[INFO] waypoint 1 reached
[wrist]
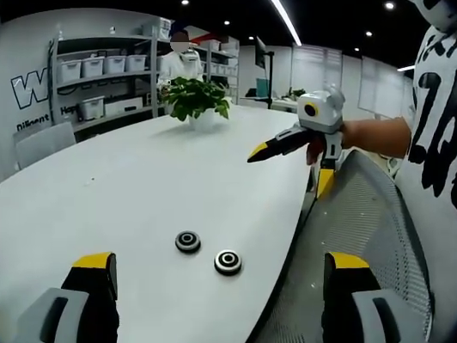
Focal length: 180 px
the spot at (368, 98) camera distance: 389 centimetres.
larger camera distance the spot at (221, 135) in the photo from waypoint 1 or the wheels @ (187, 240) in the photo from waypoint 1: The spot at (221, 135) in the photo from waypoint 1.
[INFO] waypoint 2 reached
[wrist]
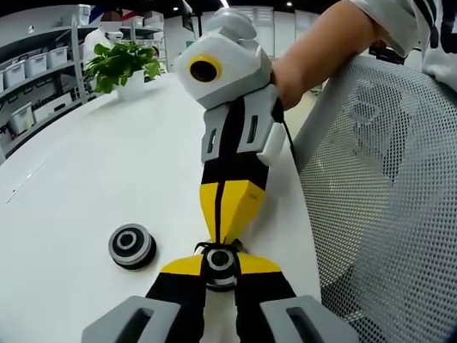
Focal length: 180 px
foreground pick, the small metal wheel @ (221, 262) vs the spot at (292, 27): The small metal wheel @ (221, 262).
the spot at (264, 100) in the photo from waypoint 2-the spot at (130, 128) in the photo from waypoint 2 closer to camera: The spot at (264, 100) in the photo from waypoint 2.
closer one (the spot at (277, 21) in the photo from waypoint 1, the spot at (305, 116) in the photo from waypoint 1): The spot at (305, 116) in the photo from waypoint 1.
